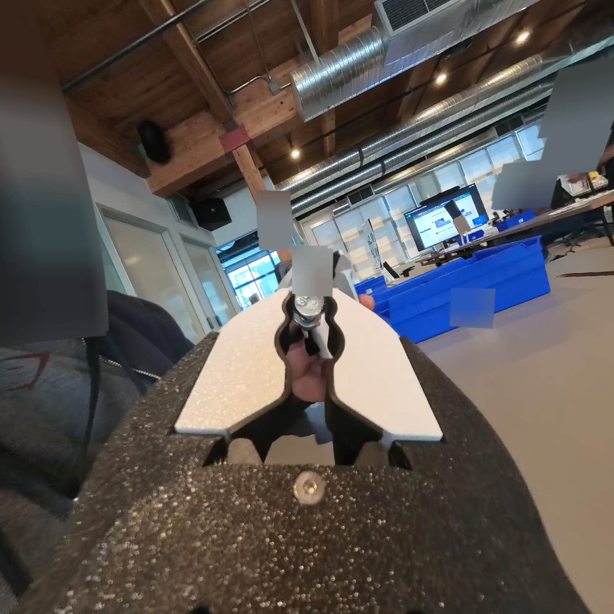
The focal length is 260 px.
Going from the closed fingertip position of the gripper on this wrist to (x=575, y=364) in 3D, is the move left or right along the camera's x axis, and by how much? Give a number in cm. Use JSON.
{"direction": "right", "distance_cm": 26.1}

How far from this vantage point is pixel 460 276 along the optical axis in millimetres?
462

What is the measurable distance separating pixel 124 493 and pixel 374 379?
6.5 cm

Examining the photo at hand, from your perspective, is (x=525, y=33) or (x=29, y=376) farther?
(x=525, y=33)

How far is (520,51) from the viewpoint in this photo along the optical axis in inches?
157.18

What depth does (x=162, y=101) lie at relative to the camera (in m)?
2.764

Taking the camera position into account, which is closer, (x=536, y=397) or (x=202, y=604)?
(x=202, y=604)

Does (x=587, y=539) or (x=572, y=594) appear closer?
(x=572, y=594)

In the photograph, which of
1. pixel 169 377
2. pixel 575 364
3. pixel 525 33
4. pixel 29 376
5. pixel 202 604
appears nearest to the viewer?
pixel 202 604

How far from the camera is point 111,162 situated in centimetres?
274.9

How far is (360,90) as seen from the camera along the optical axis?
257.6 centimetres

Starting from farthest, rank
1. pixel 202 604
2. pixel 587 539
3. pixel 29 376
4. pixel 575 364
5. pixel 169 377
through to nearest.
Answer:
1. pixel 575 364
2. pixel 29 376
3. pixel 587 539
4. pixel 169 377
5. pixel 202 604

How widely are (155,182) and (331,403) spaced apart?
402.4 centimetres

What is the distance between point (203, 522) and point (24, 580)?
0.782ft

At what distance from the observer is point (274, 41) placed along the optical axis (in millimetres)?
2637

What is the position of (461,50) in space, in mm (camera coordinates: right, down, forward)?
(1872, -3117, 3125)

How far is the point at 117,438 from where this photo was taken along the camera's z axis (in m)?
0.060

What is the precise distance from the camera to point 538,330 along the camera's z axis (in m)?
0.348

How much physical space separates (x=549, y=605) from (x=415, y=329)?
1.572 ft

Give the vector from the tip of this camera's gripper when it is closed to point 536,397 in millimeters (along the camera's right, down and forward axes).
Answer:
(205, 90, 86)

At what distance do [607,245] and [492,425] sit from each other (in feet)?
16.688

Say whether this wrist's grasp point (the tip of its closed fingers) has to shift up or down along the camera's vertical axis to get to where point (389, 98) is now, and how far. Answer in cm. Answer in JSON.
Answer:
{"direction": "up", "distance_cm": 320.7}

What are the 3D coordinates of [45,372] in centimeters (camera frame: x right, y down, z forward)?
(-24.4, 6.1, 24.0)

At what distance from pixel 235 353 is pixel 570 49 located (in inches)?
265.75

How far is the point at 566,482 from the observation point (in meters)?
0.153

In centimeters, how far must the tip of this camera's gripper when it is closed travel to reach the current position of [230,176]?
487.7

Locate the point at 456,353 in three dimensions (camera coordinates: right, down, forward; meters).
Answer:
(0.222, 0.069, 0.384)
